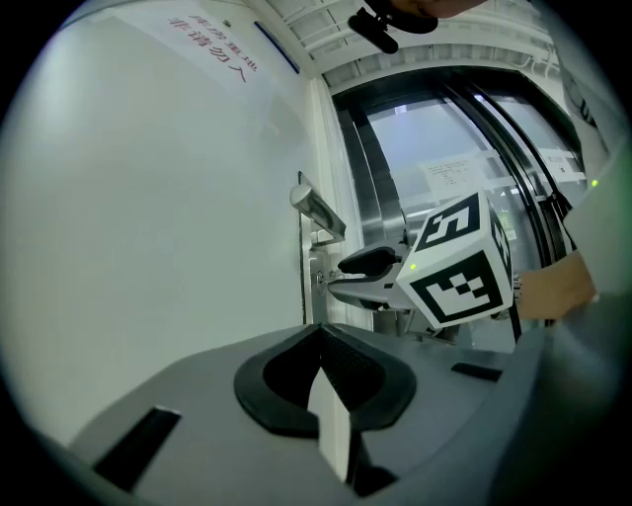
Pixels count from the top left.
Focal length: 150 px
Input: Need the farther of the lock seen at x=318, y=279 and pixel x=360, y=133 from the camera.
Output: pixel x=360, y=133
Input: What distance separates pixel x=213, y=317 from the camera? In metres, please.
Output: 0.100 metres
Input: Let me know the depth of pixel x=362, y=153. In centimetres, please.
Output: 73.7 centimetres
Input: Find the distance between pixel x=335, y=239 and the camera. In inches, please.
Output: 9.1 inches
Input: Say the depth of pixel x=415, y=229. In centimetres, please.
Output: 13.1 centimetres
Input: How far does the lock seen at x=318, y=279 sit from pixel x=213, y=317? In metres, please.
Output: 0.163 metres
